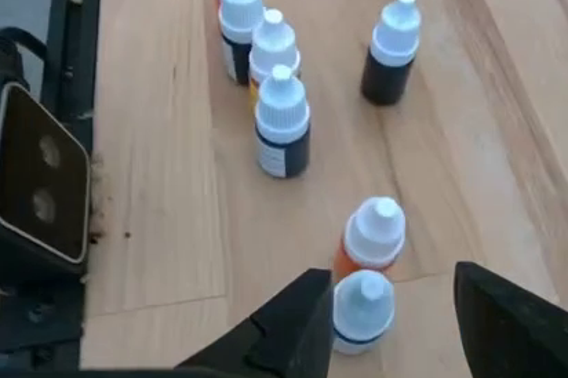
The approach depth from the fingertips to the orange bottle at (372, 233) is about 15 millimetres.
